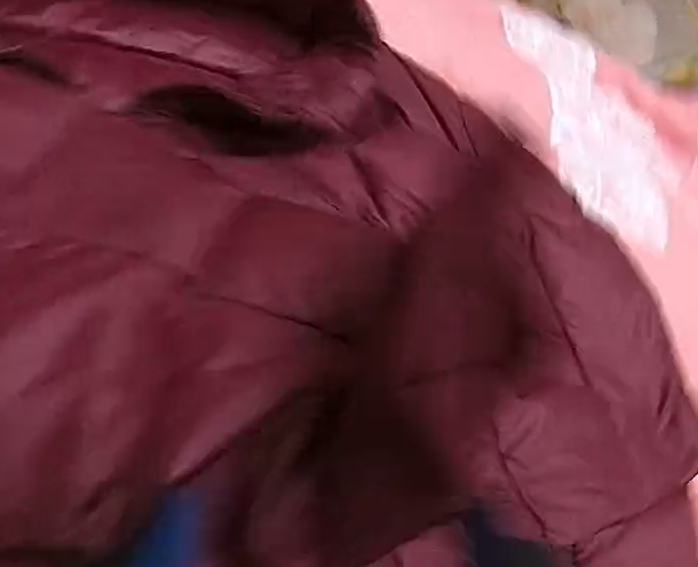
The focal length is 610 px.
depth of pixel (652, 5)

About 0.525 meters

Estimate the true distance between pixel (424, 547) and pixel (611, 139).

About 0.409 meters

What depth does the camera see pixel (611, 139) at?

About 0.469 meters

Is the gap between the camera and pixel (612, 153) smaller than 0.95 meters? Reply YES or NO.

YES

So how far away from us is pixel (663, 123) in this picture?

About 0.575 meters

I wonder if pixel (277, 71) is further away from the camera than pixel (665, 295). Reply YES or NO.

NO

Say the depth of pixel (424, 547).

About 0.174 meters

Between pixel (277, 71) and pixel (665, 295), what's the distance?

About 0.282 meters

